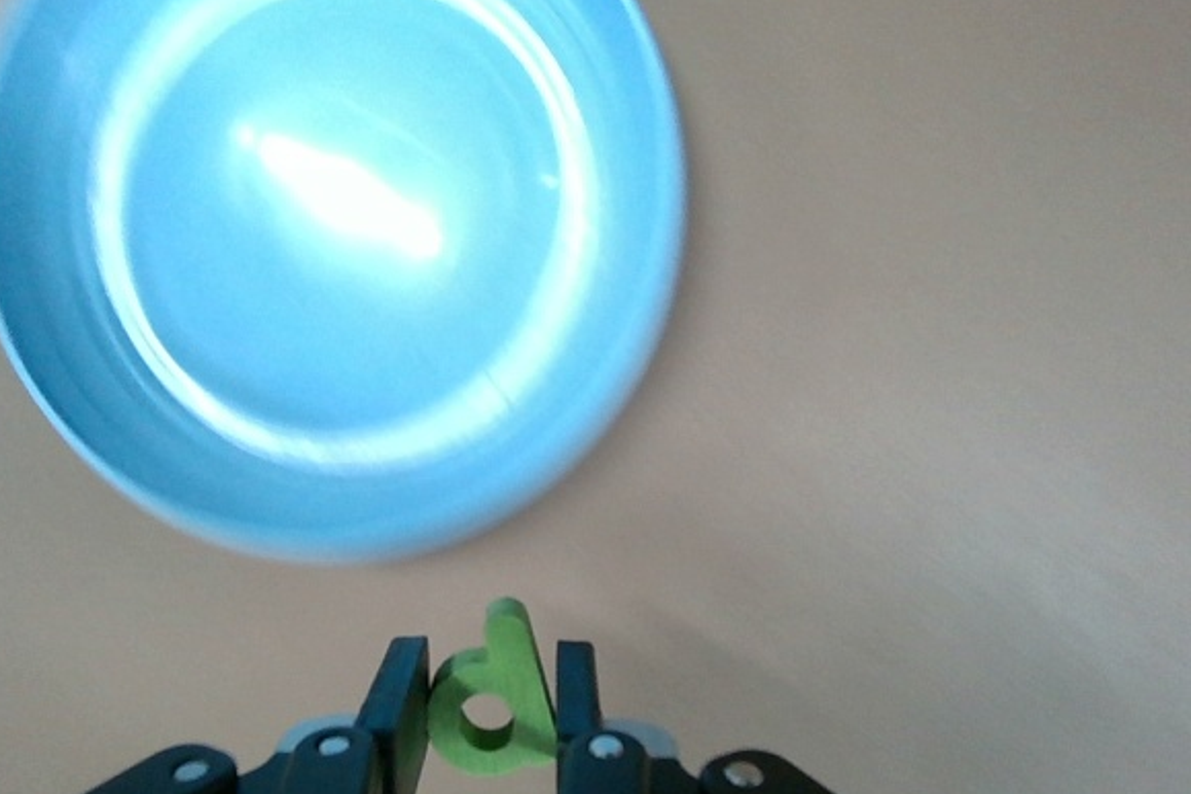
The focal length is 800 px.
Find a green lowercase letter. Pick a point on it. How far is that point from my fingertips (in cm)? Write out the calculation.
Where the fingertips would meet: pixel (489, 715), depth ≈ 16.4 cm
Green lowercase letter: pixel (492, 690), depth ≈ 15.0 cm
Ahead = object depth − fingertip depth = 15.0 − 16.4 = -1.4 cm
Right of the fingertips ≈ 0.2 cm
Down from the fingertips ≈ -1.0 cm
Distance = √(ahead² + right² + down²) = √((-1.4)² + 0.2² + (-1.0)²) = 1.7 cm
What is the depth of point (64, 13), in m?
0.22
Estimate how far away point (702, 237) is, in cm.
23.2
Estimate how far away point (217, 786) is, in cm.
10.7
